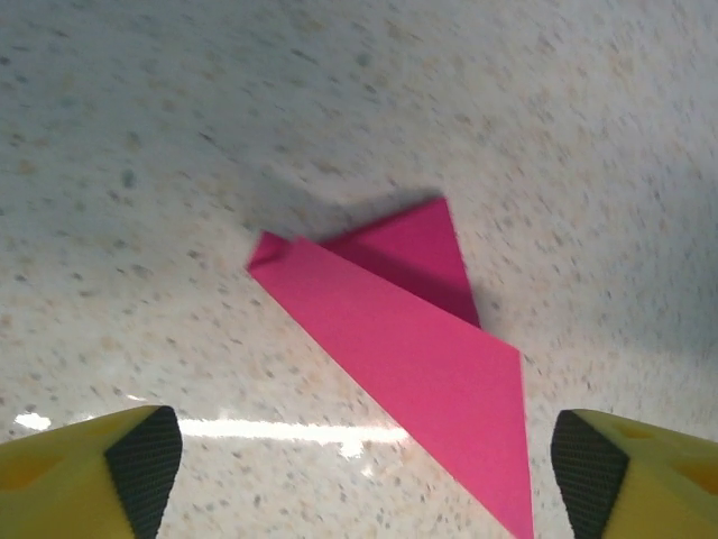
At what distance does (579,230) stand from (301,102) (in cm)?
13.2

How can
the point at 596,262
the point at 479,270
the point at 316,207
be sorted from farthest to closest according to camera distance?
the point at 596,262, the point at 479,270, the point at 316,207

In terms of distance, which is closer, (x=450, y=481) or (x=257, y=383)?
(x=257, y=383)

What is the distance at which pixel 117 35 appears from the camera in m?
0.12

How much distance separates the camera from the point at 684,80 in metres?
0.20

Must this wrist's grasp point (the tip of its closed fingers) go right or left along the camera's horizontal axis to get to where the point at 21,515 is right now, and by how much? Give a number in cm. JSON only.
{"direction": "left", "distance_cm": 4.4}

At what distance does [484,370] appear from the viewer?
162mm

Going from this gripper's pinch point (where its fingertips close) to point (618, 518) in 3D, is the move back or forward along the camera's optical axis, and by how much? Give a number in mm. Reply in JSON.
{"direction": "back", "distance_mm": 22}

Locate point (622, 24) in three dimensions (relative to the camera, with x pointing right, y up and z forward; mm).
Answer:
(109, 101, 179)

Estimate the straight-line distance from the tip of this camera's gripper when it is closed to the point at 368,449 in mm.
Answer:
94

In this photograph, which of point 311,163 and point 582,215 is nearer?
point 311,163

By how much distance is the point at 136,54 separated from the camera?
0.13m

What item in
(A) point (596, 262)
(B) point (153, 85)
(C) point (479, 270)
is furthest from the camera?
(A) point (596, 262)

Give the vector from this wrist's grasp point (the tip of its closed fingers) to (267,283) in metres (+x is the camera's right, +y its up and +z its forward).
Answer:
(-0.031, 0.030, 0.047)

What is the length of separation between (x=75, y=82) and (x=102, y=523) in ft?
0.38

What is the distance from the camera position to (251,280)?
150mm

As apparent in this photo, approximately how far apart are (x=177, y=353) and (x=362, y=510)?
10.4 cm

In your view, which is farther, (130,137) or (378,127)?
(378,127)

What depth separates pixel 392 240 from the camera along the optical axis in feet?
0.52

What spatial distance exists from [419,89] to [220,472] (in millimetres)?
157

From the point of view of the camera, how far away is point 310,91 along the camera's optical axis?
0.14 m

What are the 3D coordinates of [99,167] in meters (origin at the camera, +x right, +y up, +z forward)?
(-0.077, 0.030, 0.129)

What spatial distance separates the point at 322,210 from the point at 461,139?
6.0 cm

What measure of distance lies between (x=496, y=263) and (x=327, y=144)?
0.280 feet

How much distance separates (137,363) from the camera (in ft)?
0.47

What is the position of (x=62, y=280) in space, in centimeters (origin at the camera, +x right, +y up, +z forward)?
(-9.0, -0.3, 13.1)

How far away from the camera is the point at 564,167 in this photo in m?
0.18
